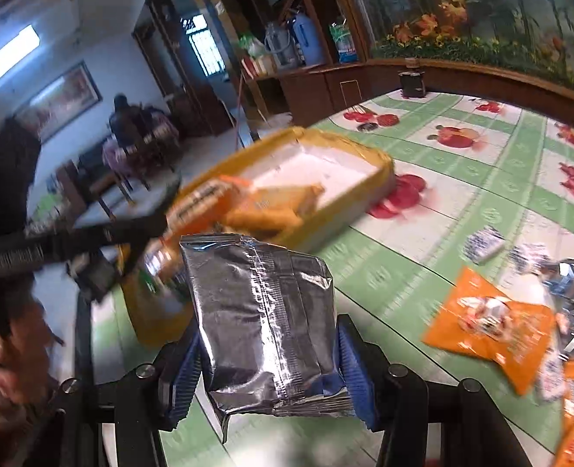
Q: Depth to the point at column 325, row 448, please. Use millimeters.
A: 115 millimeters.
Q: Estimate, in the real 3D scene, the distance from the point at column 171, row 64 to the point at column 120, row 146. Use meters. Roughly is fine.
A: 2.06 meters.
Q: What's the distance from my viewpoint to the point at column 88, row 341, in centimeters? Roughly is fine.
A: 22 centimeters.
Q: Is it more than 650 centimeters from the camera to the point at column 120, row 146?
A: No.
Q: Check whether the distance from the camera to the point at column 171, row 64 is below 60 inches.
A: No.
